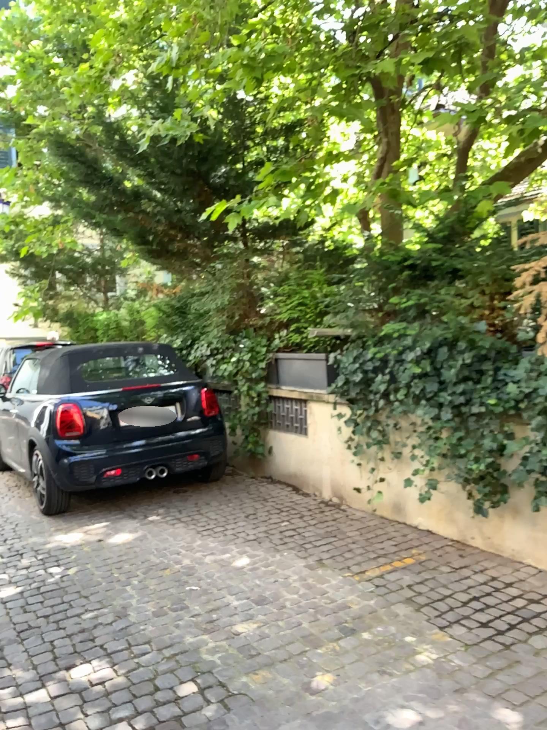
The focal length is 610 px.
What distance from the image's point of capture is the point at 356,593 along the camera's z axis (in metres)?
3.30

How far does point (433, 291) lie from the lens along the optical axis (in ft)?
13.7

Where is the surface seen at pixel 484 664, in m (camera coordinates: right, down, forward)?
(0.88, 1.26, 2.56)

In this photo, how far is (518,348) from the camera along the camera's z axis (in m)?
3.64

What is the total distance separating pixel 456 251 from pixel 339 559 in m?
2.12

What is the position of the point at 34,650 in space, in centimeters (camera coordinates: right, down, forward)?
(-113, 134, 287)

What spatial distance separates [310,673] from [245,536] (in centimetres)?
179

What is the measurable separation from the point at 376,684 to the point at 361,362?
8.05ft

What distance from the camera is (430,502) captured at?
4.25 meters

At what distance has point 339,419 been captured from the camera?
4.69 m

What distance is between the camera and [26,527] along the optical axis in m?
4.72

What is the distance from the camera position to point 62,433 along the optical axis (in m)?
4.95

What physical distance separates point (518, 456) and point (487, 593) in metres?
0.78

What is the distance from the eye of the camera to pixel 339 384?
465 cm

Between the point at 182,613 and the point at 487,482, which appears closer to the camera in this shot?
the point at 182,613

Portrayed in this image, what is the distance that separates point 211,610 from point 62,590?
960 mm

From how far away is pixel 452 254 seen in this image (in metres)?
4.06

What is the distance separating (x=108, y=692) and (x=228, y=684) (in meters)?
0.49

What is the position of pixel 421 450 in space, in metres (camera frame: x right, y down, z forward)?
(1.00, 0.60, 4.17)
